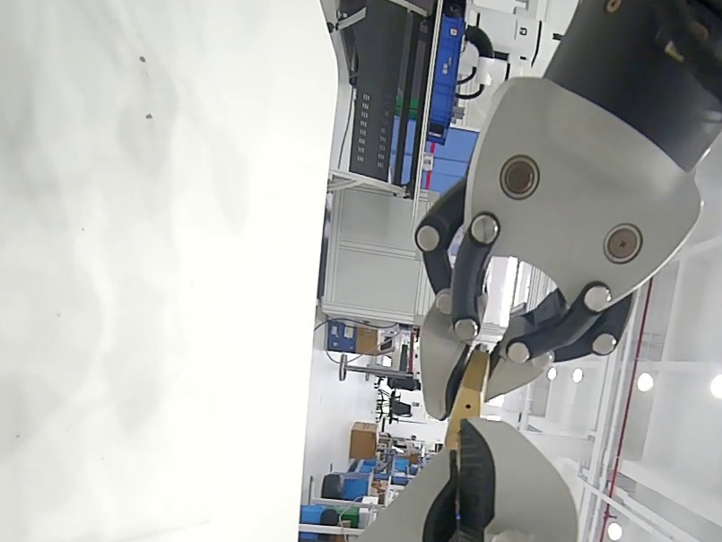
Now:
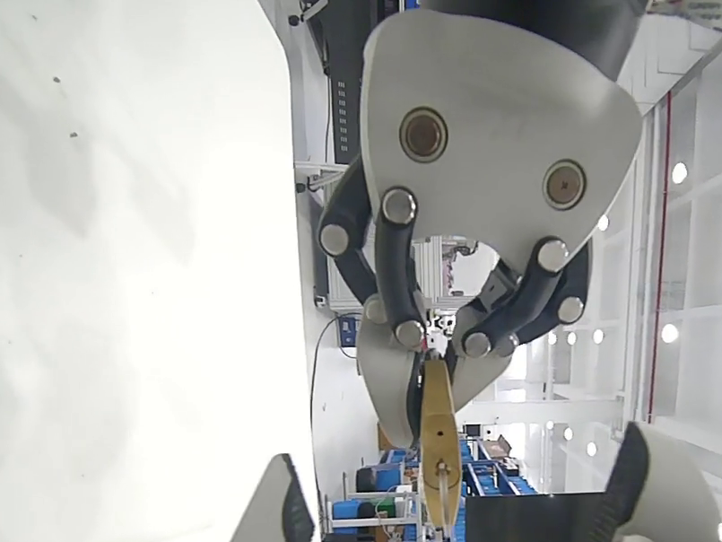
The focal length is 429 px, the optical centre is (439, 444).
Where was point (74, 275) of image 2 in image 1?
[127, 255]
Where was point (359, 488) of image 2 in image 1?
[324, 494]
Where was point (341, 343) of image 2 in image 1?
[327, 346]
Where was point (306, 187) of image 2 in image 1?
hidden
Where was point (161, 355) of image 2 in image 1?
[190, 345]
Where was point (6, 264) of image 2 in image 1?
[68, 234]
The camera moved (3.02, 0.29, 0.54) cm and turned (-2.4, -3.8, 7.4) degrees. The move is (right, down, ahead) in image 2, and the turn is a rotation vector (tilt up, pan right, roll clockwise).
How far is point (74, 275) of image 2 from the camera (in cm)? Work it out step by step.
Same point in image 1: (127, 255)
Lens distortion: too large to triangulate
Depth by eye ≈ 18.8 cm
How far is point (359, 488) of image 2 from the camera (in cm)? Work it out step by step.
Same point in image 1: (324, 494)
Lens distortion: small
Corrected for the turn = (324, 494) rotated by (2.4, 3.8, -7.4) degrees = (360, 488)
Disparity in x = 360 − 359 = 1 px, too small to triangulate
Depth by eye ≈ 480.1 cm
